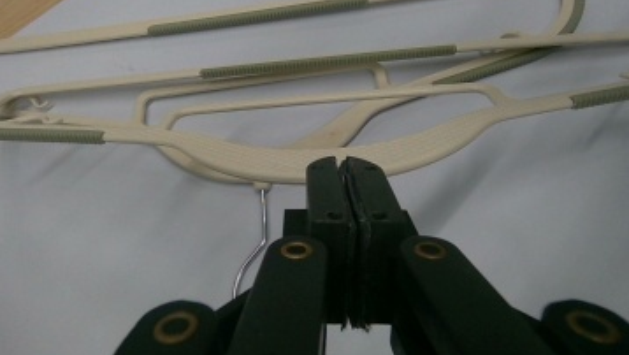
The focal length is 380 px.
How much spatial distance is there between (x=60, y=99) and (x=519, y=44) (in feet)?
0.941

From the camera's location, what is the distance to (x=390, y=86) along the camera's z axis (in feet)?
0.726

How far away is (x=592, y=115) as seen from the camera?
8.32 inches

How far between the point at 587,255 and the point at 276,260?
17.9cm

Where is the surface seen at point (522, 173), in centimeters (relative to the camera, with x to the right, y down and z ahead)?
(10.8, -0.2, 20.1)

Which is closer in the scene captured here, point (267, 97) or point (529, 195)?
point (529, 195)

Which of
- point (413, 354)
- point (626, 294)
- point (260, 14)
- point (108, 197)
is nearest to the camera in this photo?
point (413, 354)

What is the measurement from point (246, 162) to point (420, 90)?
127mm

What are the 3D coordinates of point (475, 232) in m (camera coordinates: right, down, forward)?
(0.079, 0.027, 0.191)

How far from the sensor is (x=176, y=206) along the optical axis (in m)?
0.206

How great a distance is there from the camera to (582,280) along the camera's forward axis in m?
0.180

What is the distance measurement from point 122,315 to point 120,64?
0.526ft

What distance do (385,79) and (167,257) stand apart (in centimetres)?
15.7

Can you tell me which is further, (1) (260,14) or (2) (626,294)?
(1) (260,14)

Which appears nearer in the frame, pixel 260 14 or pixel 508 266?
pixel 508 266

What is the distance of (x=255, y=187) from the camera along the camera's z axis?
0.670ft

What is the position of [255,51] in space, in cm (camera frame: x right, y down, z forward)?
(-3.8, -8.2, 24.4)

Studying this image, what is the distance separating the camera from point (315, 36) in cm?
24.5

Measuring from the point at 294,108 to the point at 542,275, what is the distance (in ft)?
0.502

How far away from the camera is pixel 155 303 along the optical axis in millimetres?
188

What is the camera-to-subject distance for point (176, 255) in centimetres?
19.6

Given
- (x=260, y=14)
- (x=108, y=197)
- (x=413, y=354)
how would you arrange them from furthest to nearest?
(x=260, y=14)
(x=108, y=197)
(x=413, y=354)

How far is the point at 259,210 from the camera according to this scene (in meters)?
0.202
